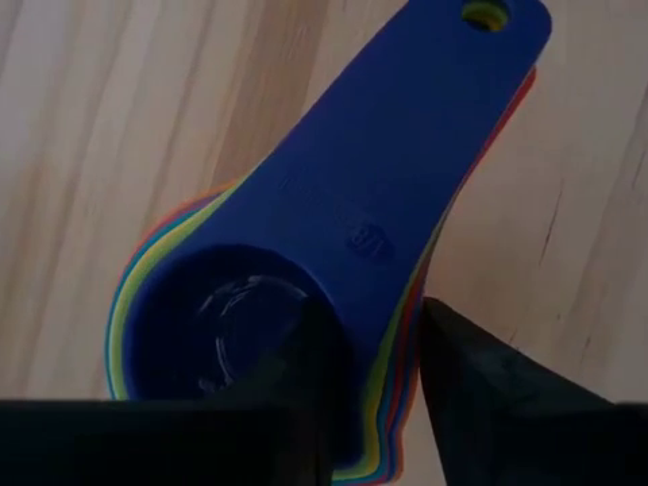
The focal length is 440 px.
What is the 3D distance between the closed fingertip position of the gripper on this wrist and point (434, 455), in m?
0.06

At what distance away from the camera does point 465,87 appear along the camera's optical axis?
0.08 metres

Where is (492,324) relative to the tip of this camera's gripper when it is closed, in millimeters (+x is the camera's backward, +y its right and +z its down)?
(-28, 38, 6)

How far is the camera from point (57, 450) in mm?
36

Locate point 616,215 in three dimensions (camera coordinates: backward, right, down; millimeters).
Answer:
(-127, 89, -8)

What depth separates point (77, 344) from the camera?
17.6 cm

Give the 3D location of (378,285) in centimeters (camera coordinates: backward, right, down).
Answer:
(-7.8, 1.0, 0.8)

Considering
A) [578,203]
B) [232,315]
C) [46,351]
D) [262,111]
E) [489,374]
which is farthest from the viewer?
[46,351]

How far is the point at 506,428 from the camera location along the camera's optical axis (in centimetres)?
5.9

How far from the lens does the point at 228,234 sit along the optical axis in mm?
86

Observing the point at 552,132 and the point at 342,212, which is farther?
the point at 552,132

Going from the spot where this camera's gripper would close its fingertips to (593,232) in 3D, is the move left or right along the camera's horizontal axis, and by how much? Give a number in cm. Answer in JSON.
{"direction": "right", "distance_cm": 6.6}

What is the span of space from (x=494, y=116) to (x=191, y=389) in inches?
3.48

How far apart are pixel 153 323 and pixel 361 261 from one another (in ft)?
0.16

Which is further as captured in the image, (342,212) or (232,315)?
(232,315)

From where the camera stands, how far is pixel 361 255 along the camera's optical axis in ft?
0.26

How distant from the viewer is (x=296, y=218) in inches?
3.31

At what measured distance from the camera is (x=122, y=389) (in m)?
0.10

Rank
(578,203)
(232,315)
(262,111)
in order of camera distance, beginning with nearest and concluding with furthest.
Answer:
(232,315) → (578,203) → (262,111)

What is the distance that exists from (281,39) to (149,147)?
63 mm

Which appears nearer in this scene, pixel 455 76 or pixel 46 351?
pixel 455 76

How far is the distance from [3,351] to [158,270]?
0.14 meters

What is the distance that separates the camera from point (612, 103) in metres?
0.13

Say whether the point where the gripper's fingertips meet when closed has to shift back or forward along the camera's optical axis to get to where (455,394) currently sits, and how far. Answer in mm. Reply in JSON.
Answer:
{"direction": "back", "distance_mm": 32}

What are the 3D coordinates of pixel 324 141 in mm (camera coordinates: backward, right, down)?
(-85, 0, -20)

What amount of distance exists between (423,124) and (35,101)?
0.556ft

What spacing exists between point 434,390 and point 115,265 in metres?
0.13
